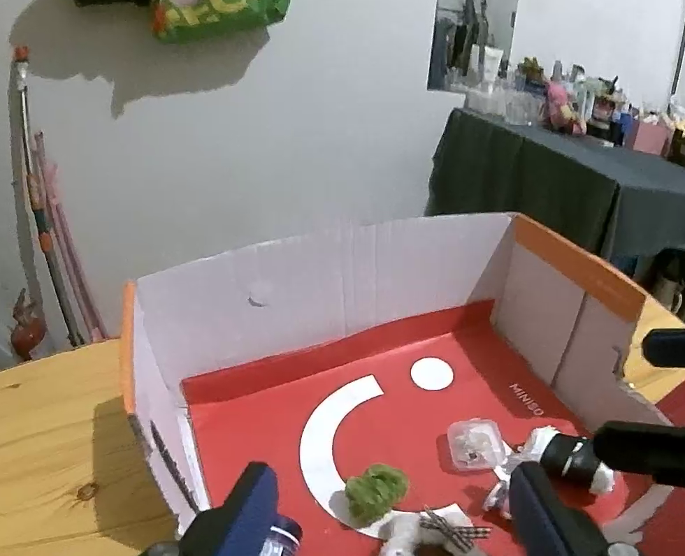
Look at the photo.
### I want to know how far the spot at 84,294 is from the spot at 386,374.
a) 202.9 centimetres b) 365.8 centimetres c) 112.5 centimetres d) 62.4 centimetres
c)

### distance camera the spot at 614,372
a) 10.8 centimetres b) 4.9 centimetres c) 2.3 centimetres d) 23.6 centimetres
d)

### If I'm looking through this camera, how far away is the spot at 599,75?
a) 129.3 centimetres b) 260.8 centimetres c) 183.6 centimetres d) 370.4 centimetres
a)

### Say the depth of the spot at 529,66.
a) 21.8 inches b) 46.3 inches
b)

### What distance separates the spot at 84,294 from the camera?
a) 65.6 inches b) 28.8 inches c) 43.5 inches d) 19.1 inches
c)

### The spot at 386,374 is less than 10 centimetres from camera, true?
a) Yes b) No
b)

